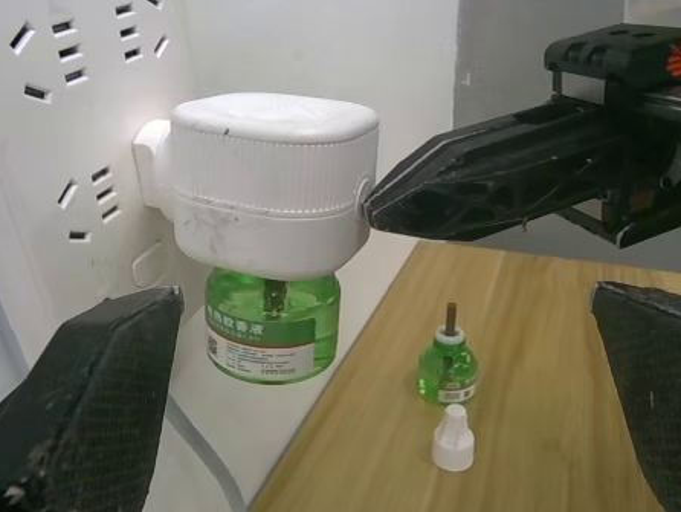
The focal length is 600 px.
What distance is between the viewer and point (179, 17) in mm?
190

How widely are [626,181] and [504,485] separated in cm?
25.3

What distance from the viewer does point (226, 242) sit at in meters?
0.150

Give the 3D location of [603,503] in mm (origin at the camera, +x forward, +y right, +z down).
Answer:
(350, 155, 145)

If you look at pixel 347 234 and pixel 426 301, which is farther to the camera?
pixel 426 301

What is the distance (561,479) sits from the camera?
36.6cm

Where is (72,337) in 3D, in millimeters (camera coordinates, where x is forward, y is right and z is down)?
(76, -34, 10)

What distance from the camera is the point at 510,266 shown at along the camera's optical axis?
60.6cm

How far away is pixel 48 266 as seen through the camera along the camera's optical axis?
0.163m

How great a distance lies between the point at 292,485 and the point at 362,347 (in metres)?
0.146

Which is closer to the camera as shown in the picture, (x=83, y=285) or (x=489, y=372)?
(x=83, y=285)

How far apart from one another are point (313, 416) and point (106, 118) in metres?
0.293

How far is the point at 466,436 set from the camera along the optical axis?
364 millimetres

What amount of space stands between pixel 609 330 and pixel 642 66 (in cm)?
8.7

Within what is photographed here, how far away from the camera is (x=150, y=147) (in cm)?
17.2

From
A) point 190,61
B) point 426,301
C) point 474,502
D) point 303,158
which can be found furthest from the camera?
point 426,301

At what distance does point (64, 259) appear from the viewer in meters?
0.166

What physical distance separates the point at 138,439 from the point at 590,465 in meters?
0.363

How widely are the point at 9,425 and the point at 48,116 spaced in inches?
4.41

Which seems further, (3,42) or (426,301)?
(426,301)

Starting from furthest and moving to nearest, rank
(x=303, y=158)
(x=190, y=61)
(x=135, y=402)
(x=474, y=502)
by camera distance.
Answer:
(x=474, y=502) → (x=190, y=61) → (x=303, y=158) → (x=135, y=402)

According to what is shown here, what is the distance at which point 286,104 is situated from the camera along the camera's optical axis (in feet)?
0.516

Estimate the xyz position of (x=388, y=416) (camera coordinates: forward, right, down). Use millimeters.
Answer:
(415, 33, 111)
